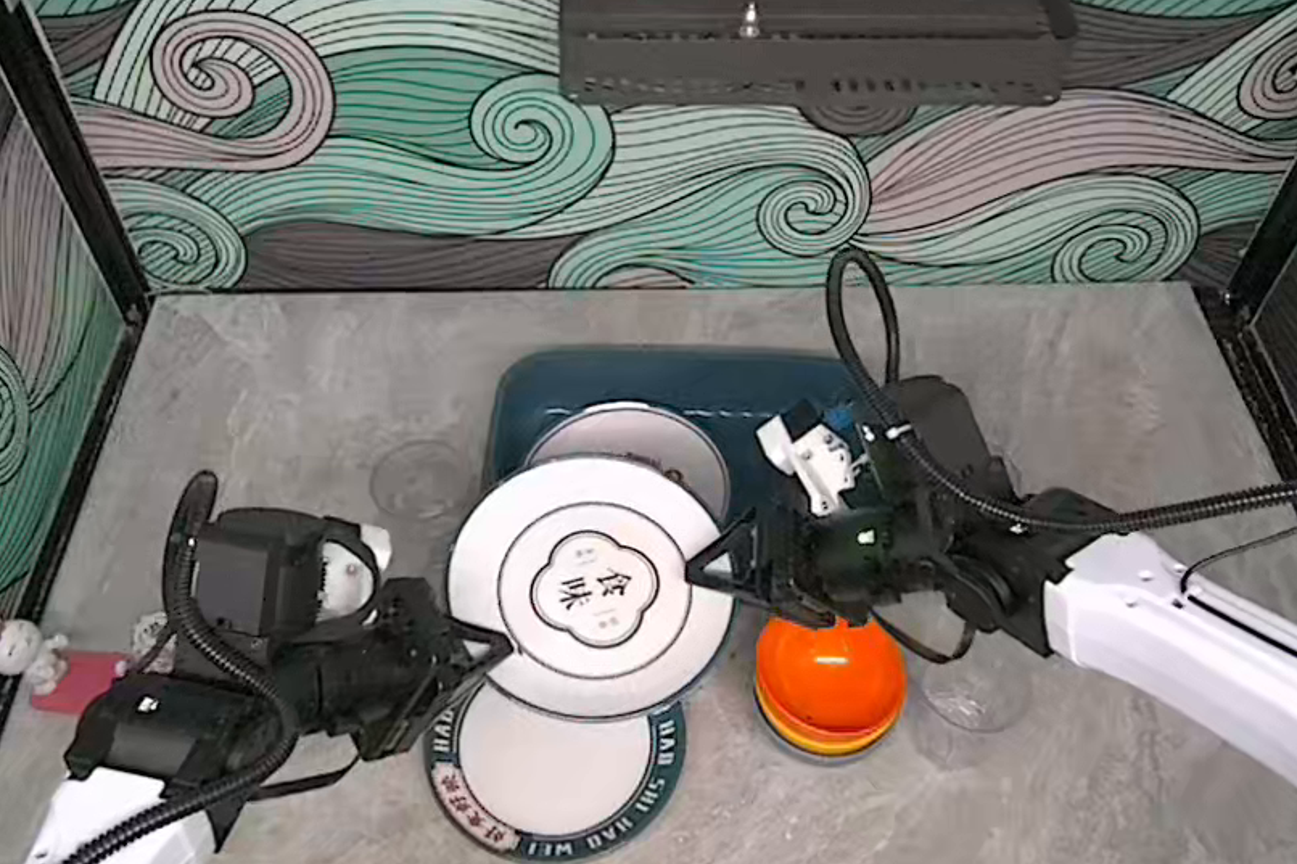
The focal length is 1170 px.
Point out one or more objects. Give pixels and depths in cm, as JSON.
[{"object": "yellow middle bowl", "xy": [815, 745], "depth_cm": 86.2}]
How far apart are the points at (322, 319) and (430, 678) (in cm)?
64.9
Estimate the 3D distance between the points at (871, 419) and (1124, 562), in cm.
15.8
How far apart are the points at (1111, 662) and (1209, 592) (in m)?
0.059
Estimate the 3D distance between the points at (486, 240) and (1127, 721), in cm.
75.9
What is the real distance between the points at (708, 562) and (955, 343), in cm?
52.1
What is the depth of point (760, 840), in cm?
87.2
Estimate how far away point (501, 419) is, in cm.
105.1
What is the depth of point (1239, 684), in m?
0.515
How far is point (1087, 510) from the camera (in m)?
0.627
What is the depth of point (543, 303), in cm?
125.4
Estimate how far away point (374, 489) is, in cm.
97.9
